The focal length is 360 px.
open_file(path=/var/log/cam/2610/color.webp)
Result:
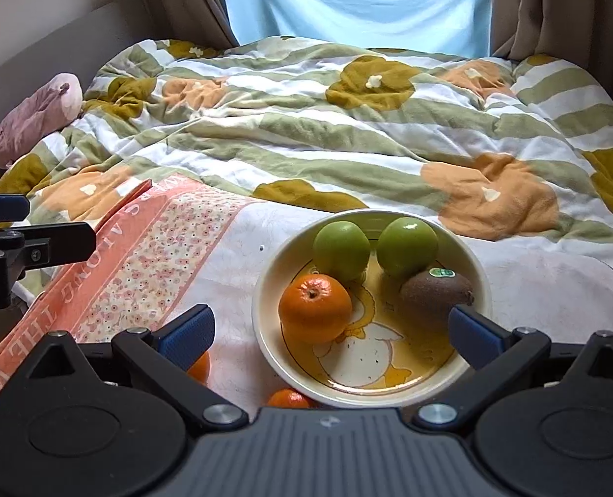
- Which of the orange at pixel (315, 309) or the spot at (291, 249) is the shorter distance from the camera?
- The orange at pixel (315, 309).
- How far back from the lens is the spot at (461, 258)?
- 31.1 cm.
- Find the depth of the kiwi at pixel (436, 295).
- 27.2 cm.
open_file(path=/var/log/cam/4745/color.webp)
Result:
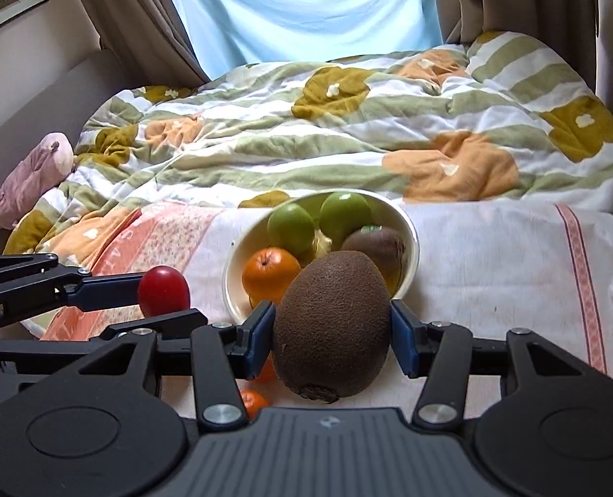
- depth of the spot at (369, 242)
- 33.6 cm.
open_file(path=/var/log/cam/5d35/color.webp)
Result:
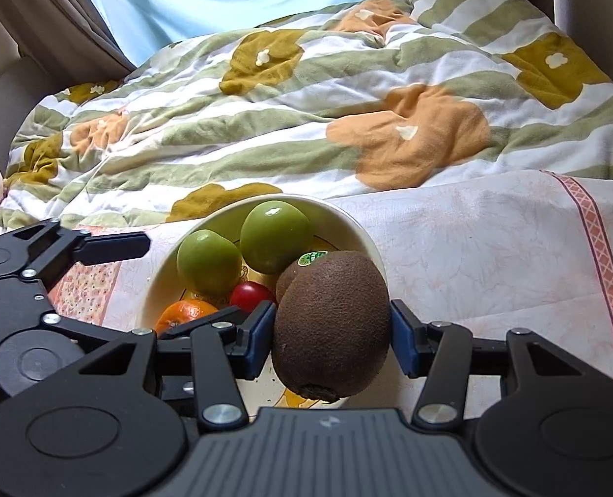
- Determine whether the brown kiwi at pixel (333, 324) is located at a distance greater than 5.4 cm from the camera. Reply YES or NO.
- YES.
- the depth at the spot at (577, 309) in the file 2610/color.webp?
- 27.8 cm.
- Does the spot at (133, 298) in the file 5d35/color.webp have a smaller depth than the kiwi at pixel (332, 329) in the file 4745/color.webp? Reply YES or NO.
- NO.
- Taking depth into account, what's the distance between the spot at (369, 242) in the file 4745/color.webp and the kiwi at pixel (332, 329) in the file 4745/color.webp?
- 22.7 cm.
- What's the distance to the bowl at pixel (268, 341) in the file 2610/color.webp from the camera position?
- 28.6 cm.
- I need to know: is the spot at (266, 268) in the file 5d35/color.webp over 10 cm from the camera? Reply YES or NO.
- YES.
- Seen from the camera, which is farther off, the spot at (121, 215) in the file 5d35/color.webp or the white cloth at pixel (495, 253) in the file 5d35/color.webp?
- The spot at (121, 215) in the file 5d35/color.webp.
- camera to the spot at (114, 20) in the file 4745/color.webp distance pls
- 131.9 cm.
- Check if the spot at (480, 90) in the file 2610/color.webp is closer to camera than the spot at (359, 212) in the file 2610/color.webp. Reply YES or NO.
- NO.
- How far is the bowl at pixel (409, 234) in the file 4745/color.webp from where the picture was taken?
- 34.3 cm.
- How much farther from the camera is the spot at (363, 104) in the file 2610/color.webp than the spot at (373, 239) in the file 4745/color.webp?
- 53.3 cm.
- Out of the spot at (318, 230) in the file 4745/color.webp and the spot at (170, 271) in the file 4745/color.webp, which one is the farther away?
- The spot at (318, 230) in the file 4745/color.webp.
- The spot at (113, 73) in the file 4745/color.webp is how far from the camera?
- 145.9 cm.
